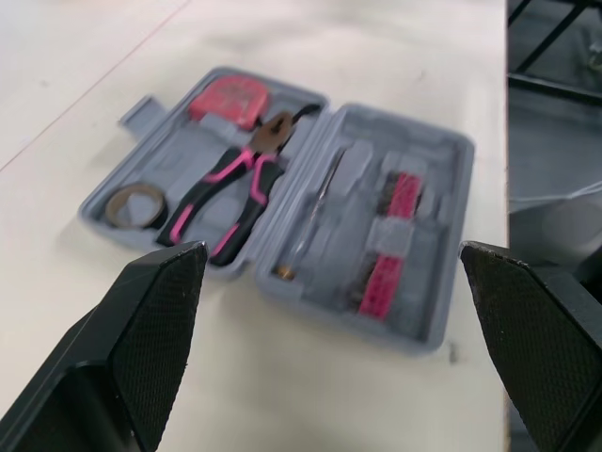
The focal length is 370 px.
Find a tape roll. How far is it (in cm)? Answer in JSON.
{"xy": [118, 201], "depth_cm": 26.0}
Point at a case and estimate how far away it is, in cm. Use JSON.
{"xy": [179, 148], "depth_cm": 29.3}
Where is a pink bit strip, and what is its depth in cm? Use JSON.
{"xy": [247, 155], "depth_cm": 28.3}
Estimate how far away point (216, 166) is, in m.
0.279
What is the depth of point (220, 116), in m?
0.309
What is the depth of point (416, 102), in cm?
36.3
